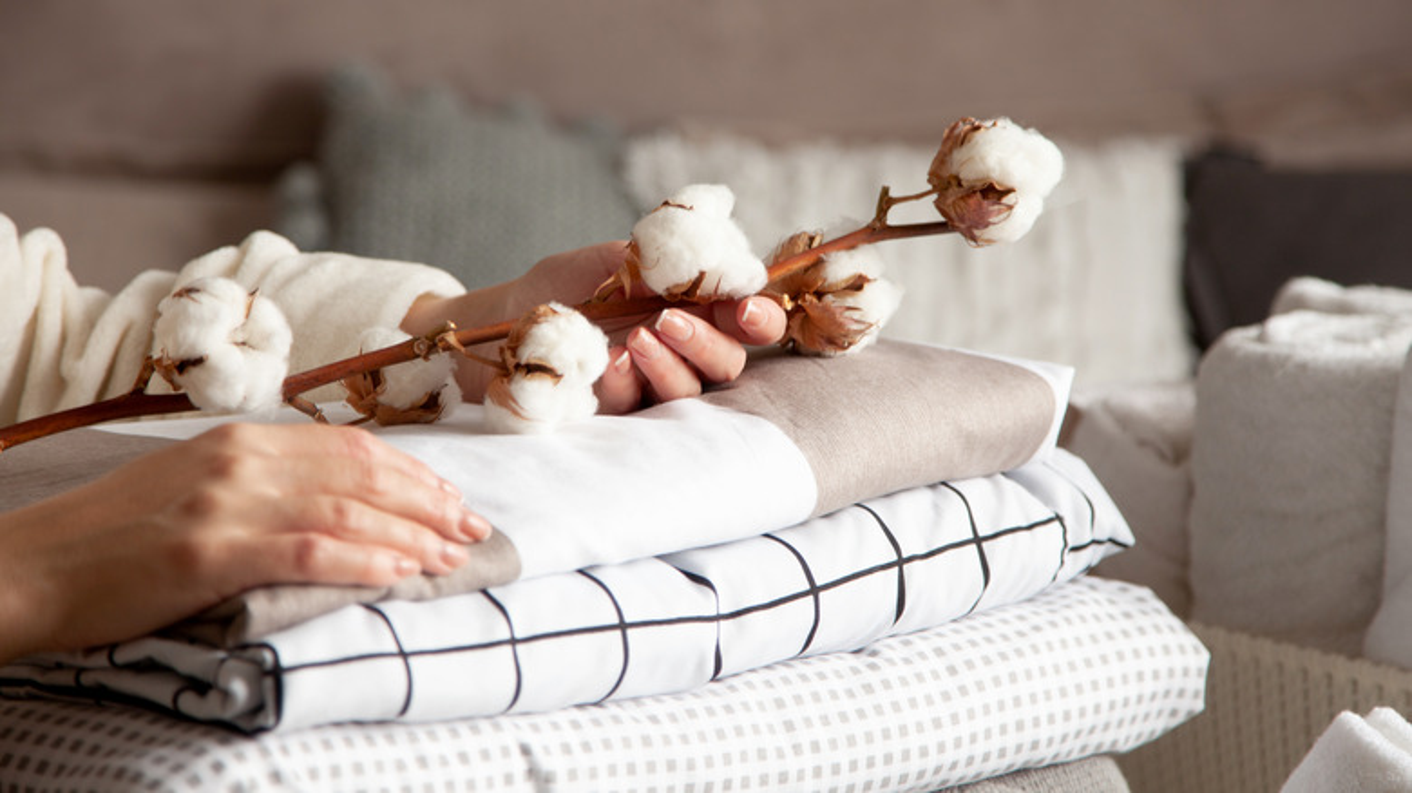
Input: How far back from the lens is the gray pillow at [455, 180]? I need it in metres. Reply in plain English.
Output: The camera is 1.95 metres from the gray pillow at [455, 180].
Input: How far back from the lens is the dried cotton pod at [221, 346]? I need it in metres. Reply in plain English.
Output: The camera is 0.86 metres from the dried cotton pod at [221, 346].
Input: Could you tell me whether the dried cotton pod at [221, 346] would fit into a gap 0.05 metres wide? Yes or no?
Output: No.
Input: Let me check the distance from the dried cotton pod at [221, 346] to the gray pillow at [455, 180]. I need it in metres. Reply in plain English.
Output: Close to 1.10 metres.
